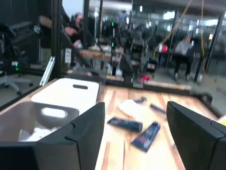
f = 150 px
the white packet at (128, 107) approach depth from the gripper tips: 38 cm.
